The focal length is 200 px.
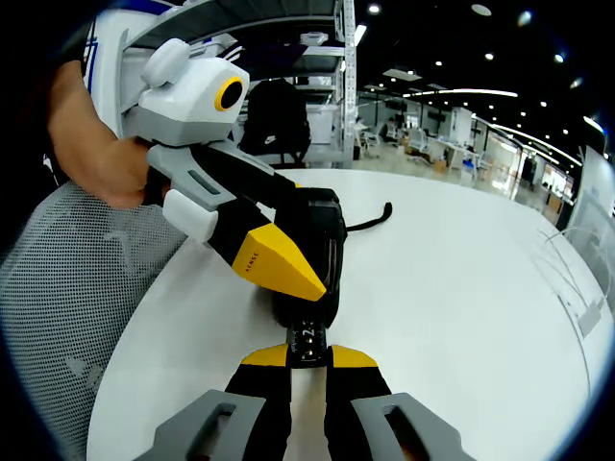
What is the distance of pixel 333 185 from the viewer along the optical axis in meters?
0.384

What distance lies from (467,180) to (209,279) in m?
4.288

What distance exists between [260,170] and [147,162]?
0.095 metres

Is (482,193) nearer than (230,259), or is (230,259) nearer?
(230,259)

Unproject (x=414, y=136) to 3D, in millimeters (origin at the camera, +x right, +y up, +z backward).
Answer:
(2272, 2329, -3582)

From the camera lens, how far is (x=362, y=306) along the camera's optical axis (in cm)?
15.9

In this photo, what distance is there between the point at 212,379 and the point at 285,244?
0.106 m

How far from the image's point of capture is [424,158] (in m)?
3.494

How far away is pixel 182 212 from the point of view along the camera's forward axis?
0.087m

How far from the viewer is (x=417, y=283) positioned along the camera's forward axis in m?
0.178

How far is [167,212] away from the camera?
0.288 ft

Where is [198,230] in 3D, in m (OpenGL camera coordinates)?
(-0.056, 0.006, -0.090)

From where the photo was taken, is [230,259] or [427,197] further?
[427,197]

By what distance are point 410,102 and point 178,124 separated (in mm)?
6166

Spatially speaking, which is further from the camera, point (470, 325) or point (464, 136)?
point (464, 136)

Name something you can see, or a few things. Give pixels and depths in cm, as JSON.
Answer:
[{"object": "short steel blade", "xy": [307, 338], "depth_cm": 11.4}]

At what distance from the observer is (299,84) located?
1418mm

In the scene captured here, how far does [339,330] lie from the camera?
141 millimetres
